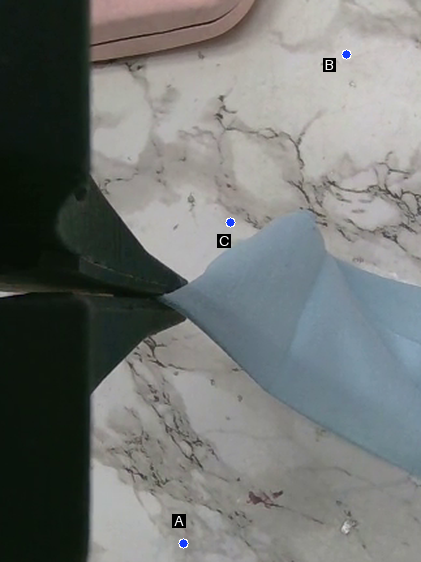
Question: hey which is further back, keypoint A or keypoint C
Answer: keypoint C

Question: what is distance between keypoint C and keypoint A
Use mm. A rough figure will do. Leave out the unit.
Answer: 137

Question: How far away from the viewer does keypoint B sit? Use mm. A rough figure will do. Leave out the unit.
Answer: 227

